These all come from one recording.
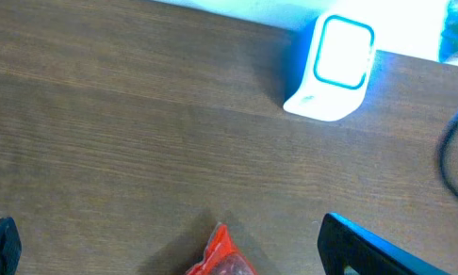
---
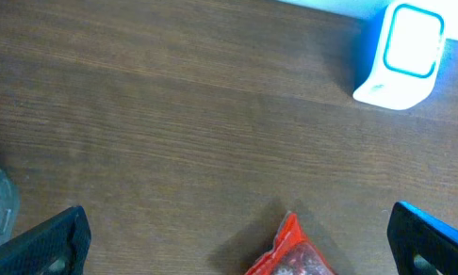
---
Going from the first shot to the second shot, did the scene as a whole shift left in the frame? no
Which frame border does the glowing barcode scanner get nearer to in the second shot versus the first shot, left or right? right
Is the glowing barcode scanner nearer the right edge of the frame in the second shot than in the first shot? yes
